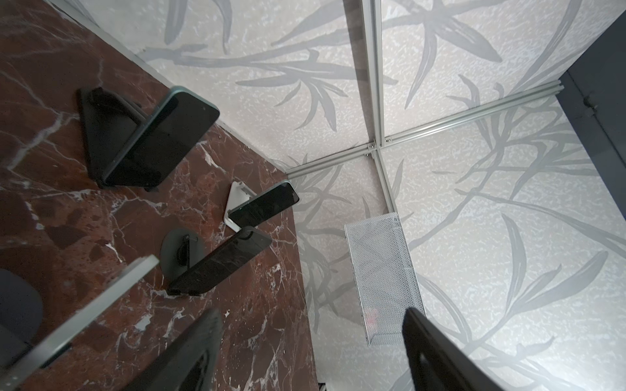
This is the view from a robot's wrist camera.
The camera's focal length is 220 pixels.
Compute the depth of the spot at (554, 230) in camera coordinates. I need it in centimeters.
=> In camera coordinates, the spot at (554, 230) has a depth of 64.5 cm.
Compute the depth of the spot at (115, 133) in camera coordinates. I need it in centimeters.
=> In camera coordinates, the spot at (115, 133) has a depth of 29.6 cm.
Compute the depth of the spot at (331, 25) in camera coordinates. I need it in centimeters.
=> In camera coordinates, the spot at (331, 25) has a depth of 40.9 cm.
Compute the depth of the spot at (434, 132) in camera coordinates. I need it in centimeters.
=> In camera coordinates, the spot at (434, 132) has a depth of 79.7 cm.
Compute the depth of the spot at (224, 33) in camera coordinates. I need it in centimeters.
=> In camera coordinates, the spot at (224, 33) has a depth of 38.6 cm.
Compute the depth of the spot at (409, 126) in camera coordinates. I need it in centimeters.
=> In camera coordinates, the spot at (409, 126) has a depth of 79.2 cm.
